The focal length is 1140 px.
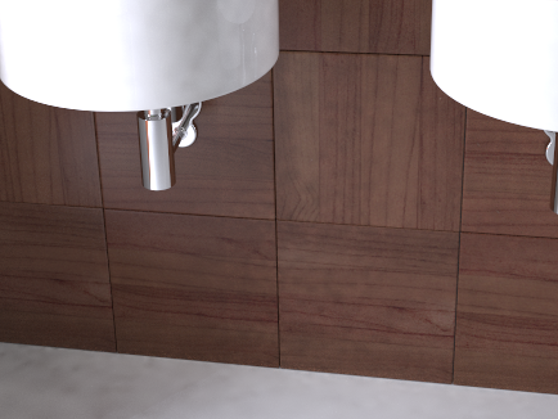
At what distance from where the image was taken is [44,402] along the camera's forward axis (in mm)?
2081

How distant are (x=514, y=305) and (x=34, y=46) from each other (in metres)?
0.98

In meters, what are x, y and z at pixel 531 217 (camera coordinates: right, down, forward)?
(0.42, 0.01, 1.92)

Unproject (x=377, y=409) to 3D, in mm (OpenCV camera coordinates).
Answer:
(172, 350, 2055)

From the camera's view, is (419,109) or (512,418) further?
(512,418)

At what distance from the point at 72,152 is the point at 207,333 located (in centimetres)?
43

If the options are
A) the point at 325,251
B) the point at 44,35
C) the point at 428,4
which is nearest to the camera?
the point at 44,35

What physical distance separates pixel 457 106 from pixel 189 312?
64 cm

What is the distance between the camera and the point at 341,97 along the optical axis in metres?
1.87

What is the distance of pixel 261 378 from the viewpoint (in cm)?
214

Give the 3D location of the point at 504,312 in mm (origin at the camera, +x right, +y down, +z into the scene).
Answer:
(390, 177, 2019)

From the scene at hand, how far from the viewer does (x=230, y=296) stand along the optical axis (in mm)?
2097

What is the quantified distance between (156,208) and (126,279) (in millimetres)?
170

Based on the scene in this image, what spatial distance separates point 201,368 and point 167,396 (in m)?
0.10

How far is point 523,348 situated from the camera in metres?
2.05

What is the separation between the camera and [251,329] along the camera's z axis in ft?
6.98

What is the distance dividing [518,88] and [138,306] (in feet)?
3.23

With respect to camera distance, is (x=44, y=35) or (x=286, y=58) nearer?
(x=44, y=35)

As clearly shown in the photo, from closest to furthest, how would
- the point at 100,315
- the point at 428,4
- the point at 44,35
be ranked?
the point at 44,35 < the point at 428,4 < the point at 100,315

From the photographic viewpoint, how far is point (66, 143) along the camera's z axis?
2.00 m

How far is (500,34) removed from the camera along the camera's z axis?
1387 millimetres

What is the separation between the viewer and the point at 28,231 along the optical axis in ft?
6.91

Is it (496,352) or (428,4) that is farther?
(496,352)
